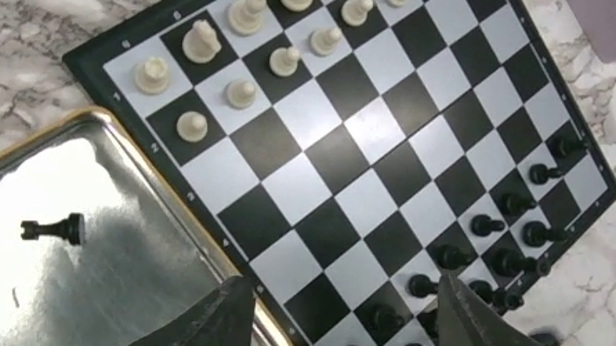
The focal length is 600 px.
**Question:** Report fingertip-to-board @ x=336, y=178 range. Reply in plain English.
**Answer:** It's 21.6 centimeters.

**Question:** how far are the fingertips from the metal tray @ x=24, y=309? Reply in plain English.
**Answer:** The fingertips are 22.8 centimeters from the metal tray @ x=24, y=309.

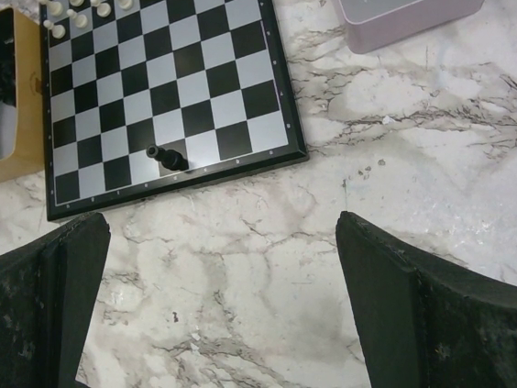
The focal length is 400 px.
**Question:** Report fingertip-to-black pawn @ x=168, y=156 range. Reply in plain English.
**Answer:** It's 23.4 centimeters.

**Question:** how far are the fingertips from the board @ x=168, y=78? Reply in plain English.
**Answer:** The fingertips are 28.4 centimeters from the board @ x=168, y=78.

